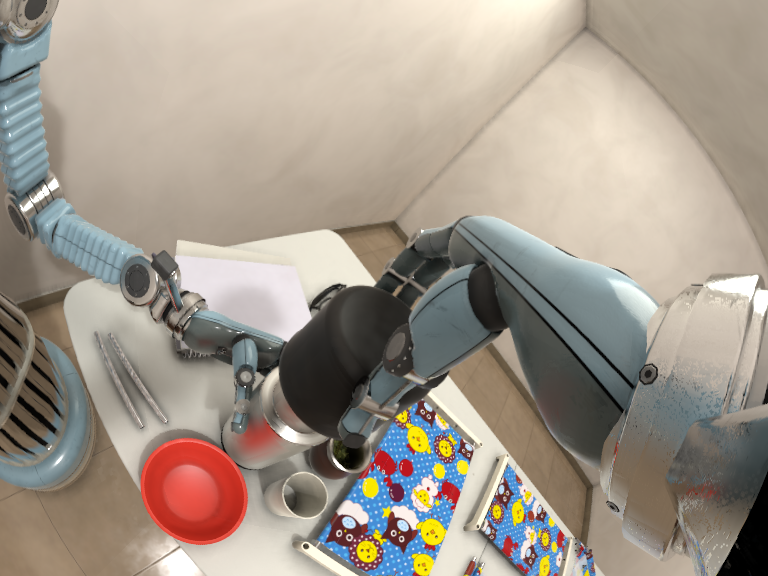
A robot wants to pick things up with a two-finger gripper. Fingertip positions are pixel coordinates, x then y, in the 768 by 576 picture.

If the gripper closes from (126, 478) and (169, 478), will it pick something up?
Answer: Yes

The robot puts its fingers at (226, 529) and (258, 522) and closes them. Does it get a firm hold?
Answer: No

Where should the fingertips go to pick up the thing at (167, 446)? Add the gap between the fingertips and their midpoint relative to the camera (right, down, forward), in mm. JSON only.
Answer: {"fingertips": [[126, 484], [168, 484]], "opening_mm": 60, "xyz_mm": [-300, 249, 269]}

